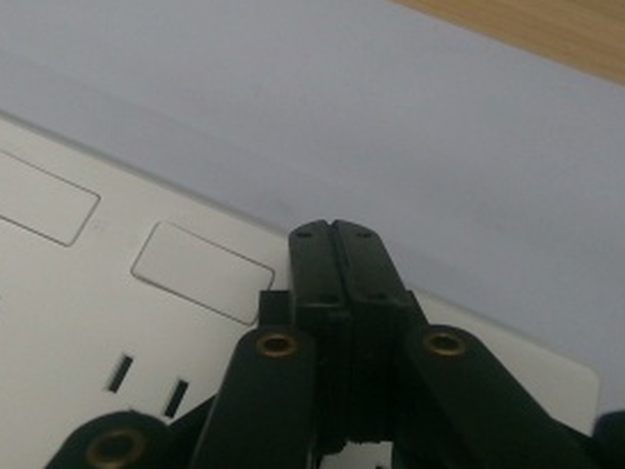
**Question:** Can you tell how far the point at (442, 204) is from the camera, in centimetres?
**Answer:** 15.3 cm

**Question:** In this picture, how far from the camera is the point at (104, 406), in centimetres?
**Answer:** 9.5 cm

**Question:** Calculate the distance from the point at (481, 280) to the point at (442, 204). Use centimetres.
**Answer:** 2.5 cm

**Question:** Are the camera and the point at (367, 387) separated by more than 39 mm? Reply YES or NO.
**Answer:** YES

